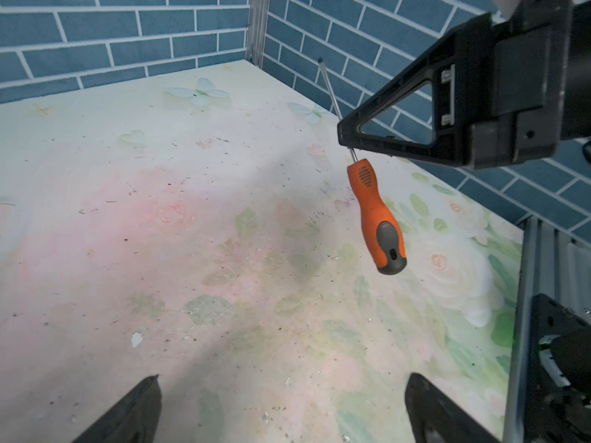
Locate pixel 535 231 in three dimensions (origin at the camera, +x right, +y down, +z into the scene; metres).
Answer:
(0.434, 0.018, 0.476)

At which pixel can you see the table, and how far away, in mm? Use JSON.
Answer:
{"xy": [127, 230], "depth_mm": 262}

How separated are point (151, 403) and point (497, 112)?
17.8 centimetres

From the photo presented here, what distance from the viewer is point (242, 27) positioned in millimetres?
643

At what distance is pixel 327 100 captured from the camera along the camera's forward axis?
0.624 metres

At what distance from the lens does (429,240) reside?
0.386m

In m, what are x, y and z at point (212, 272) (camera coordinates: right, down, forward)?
(-0.090, 0.052, 0.258)

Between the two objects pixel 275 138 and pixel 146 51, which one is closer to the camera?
pixel 275 138

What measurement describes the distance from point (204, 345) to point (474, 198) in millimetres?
577

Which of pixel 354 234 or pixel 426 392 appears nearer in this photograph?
pixel 426 392

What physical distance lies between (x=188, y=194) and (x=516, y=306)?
1.524 ft

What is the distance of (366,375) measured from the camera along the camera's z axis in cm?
23.5

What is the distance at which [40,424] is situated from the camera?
0.505ft

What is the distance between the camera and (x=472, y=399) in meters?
0.250

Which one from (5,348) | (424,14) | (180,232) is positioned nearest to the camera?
(5,348)

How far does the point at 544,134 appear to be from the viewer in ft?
0.353

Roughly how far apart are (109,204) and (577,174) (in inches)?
27.69

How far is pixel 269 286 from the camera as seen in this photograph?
266mm
